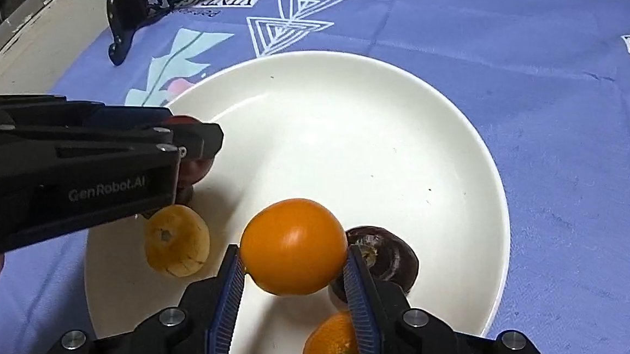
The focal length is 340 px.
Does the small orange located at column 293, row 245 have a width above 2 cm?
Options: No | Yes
Yes
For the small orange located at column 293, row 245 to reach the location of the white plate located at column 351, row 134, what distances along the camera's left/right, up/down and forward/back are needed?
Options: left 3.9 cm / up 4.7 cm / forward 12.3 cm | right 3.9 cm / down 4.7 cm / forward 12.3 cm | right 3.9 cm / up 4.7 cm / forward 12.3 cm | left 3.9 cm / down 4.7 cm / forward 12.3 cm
right 3.9 cm / up 4.7 cm / forward 12.3 cm
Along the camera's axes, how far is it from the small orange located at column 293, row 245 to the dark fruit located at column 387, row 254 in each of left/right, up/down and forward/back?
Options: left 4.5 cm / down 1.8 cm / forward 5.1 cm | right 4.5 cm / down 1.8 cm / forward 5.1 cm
right 4.5 cm / down 1.8 cm / forward 5.1 cm
